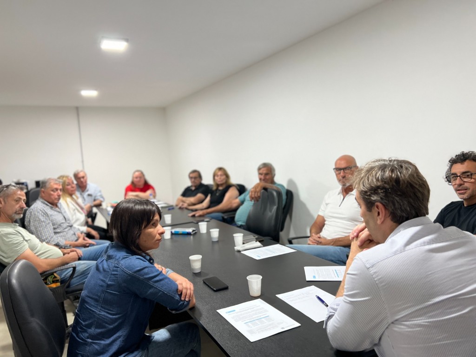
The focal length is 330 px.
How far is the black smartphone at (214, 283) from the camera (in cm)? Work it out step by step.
Edge pixels: (202, 279), (228, 288)
Real span across the line of sight ≈ 14.1 cm
Span in the image = √((228 - 202)² + (288 - 279)²) = 28 px
Distance from the camera = focal length · real span / span in the image = 330 · 14.1 / 28 = 166.2 cm
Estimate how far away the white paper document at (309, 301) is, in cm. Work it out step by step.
Edge pixels: (276, 295), (324, 319)
Real span across the line of sight ≈ 24.4 cm
Span in the image = √((324 - 276)² + (319 - 295)²) = 54 px
Distance from the camera = focal length · real span / span in the image = 330 · 24.4 / 54 = 149.1 cm
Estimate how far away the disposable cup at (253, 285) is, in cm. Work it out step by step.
Edge pixels: (254, 274), (254, 297)
Real span across the line of sight ≈ 10.7 cm
Span in the image = 297 - 274 = 23 px
Distance from the camera = focal length · real span / span in the image = 330 · 10.7 / 23 = 153.5 cm
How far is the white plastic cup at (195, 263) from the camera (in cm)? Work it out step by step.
Edge pixels: (195, 254), (195, 273)
Real span across the line of sight ≈ 11.0 cm
Span in the image = 273 - 254 = 19 px
Distance from the camera = focal length · real span / span in the image = 330 · 11.0 / 19 = 191.1 cm
